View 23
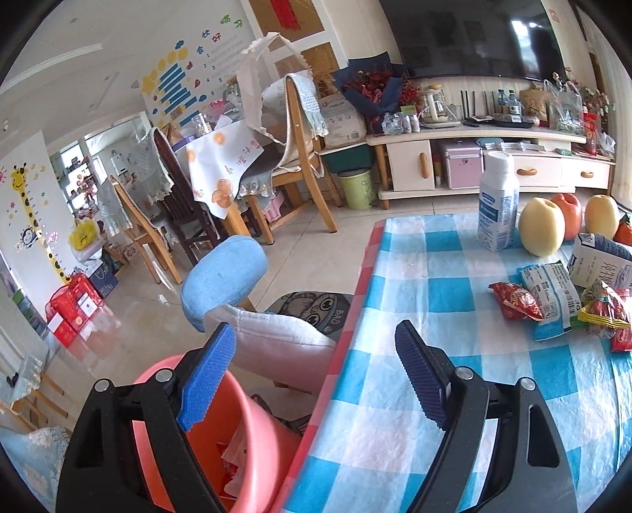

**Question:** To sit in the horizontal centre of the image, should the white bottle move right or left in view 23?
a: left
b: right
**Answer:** a

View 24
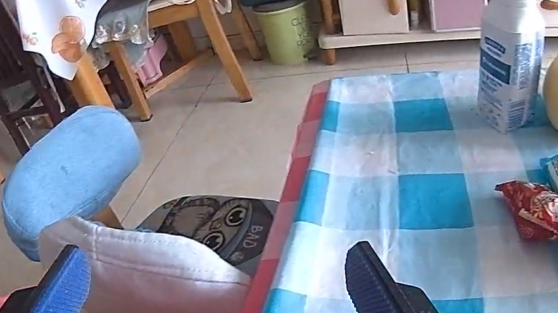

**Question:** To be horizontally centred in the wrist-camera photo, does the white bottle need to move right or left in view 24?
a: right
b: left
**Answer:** b

